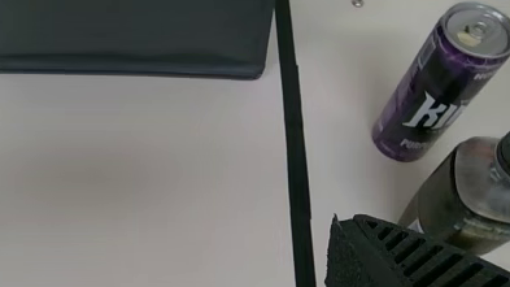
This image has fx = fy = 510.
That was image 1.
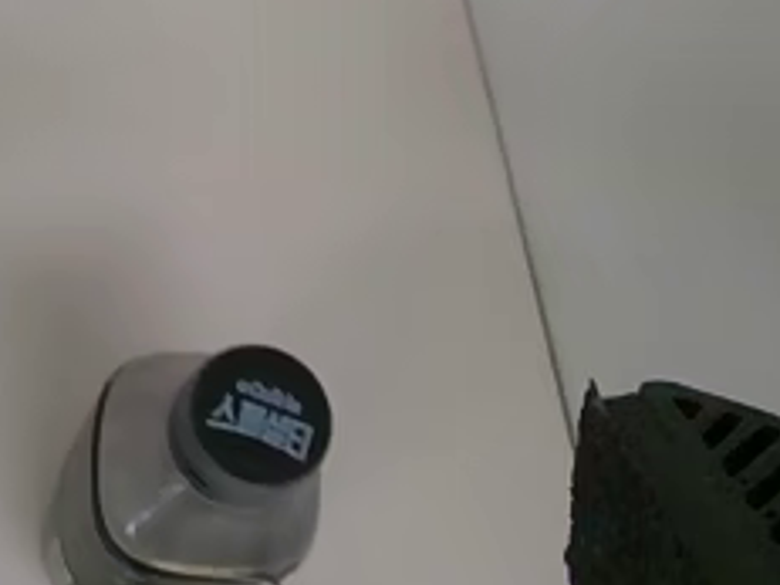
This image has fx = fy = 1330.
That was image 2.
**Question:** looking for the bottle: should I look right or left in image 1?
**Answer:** right

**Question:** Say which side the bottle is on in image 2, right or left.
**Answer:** left

